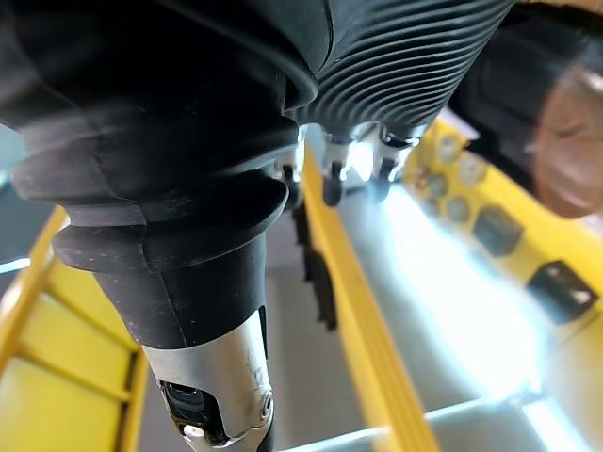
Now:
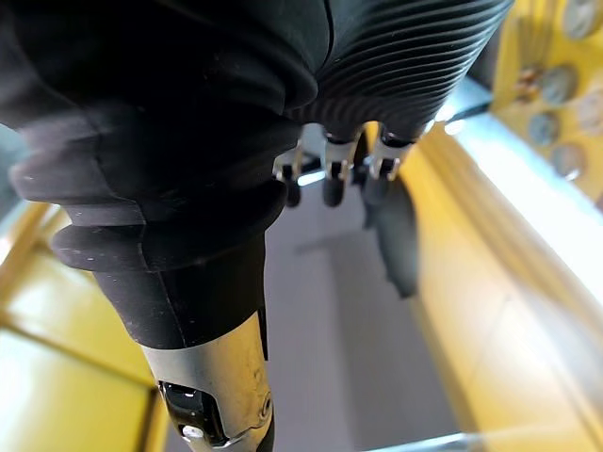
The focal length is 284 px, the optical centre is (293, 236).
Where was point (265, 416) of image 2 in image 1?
on the gripper
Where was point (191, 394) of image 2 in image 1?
on the gripper
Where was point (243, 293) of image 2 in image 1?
on the gripper
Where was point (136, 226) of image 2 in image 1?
on the gripper
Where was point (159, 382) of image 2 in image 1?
on the gripper
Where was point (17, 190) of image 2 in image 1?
on the gripper
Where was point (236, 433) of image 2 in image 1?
on the gripper
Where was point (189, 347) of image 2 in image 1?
on the gripper
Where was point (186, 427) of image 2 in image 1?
on the gripper
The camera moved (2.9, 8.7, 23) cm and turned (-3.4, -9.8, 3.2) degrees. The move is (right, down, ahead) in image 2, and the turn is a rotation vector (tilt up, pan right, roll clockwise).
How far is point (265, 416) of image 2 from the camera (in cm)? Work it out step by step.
Same point in image 1: it moves with the camera, so can't triangulate
Depth ≈ 10.3 cm
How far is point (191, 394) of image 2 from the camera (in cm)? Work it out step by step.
Same point in image 1: it moves with the camera, so can't triangulate
Depth ≈ 8.7 cm
